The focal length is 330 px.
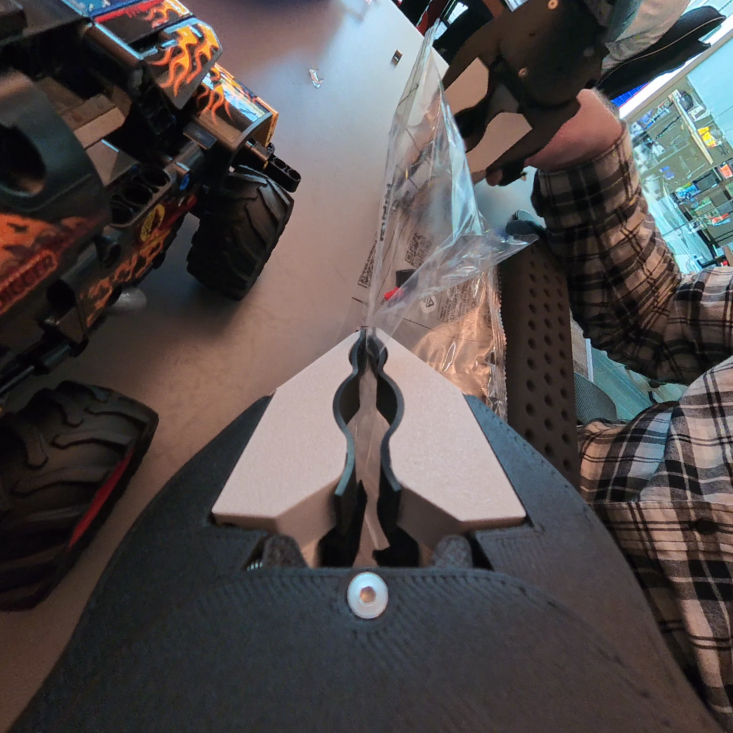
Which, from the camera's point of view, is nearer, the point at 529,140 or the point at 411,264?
the point at 411,264

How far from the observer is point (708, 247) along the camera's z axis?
12.147ft

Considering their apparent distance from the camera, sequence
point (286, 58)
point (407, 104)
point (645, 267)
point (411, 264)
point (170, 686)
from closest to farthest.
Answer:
point (170, 686)
point (411, 264)
point (407, 104)
point (286, 58)
point (645, 267)

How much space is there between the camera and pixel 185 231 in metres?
0.170

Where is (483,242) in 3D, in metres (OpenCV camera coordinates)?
(0.056, -0.058, 0.154)

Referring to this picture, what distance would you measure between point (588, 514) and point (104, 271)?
114 mm

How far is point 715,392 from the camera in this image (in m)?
0.289

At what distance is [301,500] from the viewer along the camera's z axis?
0.218 ft

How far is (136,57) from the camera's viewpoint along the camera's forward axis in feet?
0.208

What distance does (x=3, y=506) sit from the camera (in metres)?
0.069

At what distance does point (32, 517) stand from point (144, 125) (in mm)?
94

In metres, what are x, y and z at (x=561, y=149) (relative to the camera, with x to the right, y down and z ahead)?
(0.171, -0.189, 0.285)

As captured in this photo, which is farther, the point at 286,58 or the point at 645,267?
the point at 645,267

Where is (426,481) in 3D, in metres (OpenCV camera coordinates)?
(0.013, 0.025, 0.070)

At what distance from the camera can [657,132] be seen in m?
3.265

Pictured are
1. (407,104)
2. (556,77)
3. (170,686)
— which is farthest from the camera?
(556,77)

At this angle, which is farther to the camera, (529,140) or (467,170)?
(529,140)

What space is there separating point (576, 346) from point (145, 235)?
235.0cm

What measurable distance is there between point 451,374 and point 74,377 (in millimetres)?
173

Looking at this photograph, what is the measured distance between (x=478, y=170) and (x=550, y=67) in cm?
7.5

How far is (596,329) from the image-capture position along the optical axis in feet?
1.379

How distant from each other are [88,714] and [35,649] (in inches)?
3.88

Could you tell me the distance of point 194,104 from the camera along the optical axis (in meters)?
0.099
